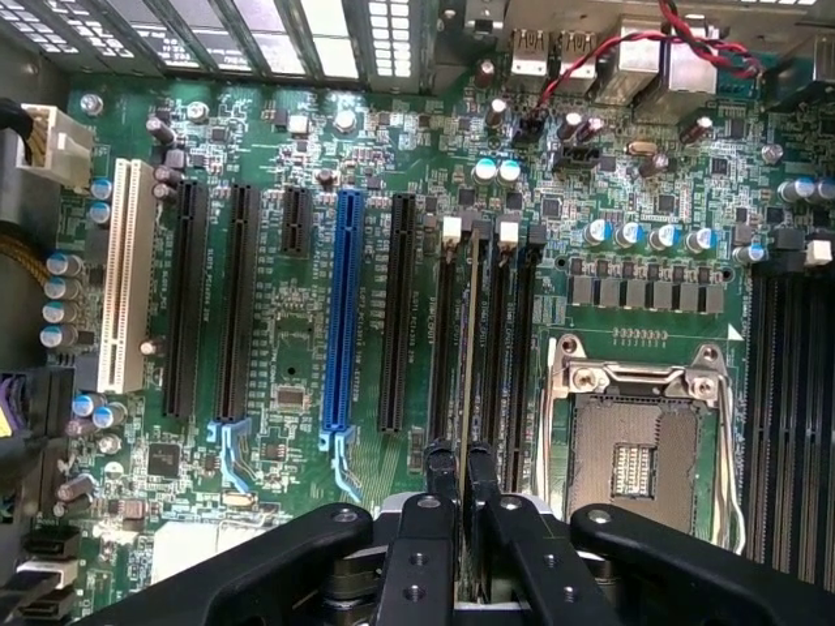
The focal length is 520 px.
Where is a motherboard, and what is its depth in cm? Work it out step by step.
Location: (386, 274)
Edges: (53, 346), (746, 344)
Size in pixels = √((746 - 53)² + (346 - 344)²) = 693 px
True size ≈ 26.7 cm
Distance = focal length × true size / size in pixels = 520 × 26.7 / 693 = 20.0 cm
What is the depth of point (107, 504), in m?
0.197
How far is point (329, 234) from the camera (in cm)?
20.1
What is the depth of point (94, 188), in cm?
19.1
